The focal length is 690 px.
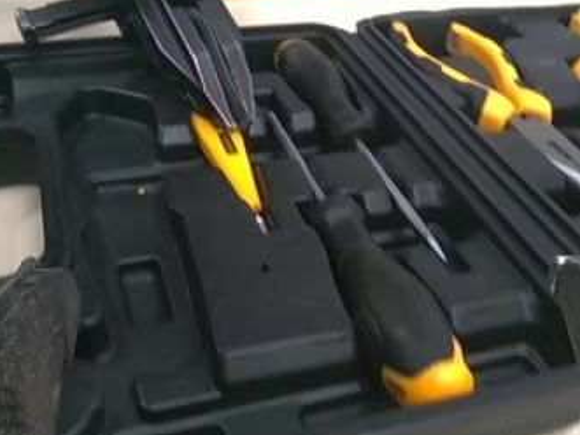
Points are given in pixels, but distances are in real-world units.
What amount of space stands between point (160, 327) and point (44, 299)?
4.91 inches

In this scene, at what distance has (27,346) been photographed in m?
0.079

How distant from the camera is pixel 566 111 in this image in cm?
33.2

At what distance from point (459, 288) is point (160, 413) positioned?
9.9 cm

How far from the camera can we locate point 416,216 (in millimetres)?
249

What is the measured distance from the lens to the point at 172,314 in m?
0.214

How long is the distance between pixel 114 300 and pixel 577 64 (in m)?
0.270

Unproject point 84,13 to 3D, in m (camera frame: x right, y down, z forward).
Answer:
(-0.091, -0.090, 0.305)

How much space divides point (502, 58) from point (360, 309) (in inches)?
7.55

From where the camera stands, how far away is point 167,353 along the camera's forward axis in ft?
0.659

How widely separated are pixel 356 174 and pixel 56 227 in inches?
4.27

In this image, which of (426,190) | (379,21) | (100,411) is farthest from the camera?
(379,21)

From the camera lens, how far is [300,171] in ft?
0.863

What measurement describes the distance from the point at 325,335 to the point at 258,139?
0.360 ft

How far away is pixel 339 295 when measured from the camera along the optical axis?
0.701ft

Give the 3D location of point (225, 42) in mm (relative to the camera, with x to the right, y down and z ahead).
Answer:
(-28, -73, 292)

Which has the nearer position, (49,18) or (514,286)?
(514,286)

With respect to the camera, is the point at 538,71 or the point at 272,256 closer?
the point at 272,256

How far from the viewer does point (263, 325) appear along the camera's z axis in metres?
0.200

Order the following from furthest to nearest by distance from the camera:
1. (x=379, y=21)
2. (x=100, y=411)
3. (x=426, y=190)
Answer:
(x=379, y=21), (x=426, y=190), (x=100, y=411)

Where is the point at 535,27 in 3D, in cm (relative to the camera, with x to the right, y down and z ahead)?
(13.6, -10.6, 39.2)

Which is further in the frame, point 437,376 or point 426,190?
point 426,190

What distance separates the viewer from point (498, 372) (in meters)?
0.211
